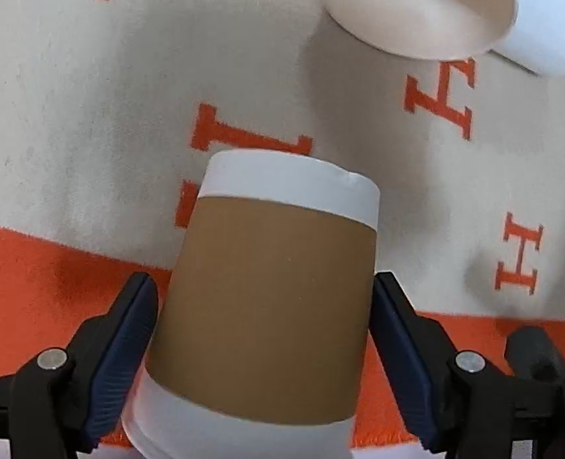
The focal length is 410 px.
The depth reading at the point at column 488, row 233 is 199 millimetres.
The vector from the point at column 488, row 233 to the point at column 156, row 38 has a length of 184 millimetres.
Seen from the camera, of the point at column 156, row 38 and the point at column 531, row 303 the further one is the point at column 531, row 303.
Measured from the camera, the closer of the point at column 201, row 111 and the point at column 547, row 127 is the point at column 201, row 111.
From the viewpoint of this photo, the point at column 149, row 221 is 134 millimetres away.
